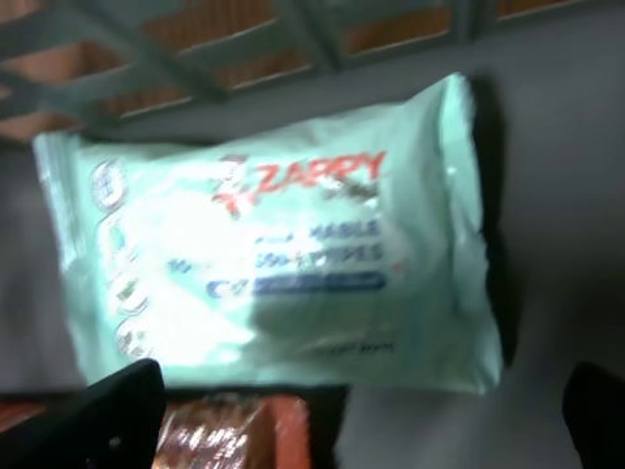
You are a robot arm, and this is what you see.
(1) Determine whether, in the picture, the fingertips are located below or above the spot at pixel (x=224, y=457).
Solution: above
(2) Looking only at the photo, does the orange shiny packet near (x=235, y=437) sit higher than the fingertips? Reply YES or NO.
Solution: NO
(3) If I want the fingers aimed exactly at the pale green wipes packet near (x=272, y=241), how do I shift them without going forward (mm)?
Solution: left by 22 mm, up by 22 mm
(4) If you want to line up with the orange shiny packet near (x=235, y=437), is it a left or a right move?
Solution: left
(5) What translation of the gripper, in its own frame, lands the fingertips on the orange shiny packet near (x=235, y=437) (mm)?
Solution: left by 33 mm, down by 27 mm, forward by 7 mm
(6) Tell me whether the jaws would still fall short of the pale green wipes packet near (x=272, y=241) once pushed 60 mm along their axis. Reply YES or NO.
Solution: NO
